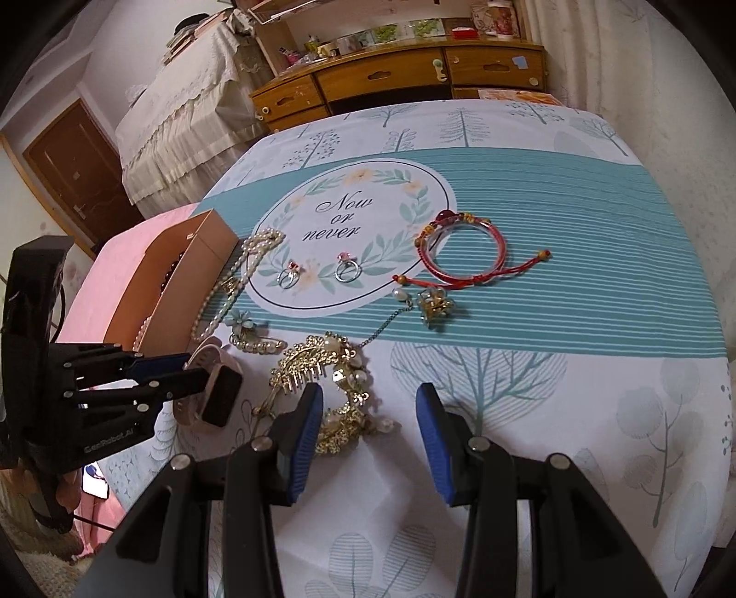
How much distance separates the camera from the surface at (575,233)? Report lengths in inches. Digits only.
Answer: 6.3
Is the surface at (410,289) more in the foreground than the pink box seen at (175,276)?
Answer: yes
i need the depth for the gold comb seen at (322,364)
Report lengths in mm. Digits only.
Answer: 166
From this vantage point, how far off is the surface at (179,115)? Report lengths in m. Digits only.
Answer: 0.955
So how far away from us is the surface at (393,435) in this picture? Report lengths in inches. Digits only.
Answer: 5.3
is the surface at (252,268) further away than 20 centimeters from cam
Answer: yes
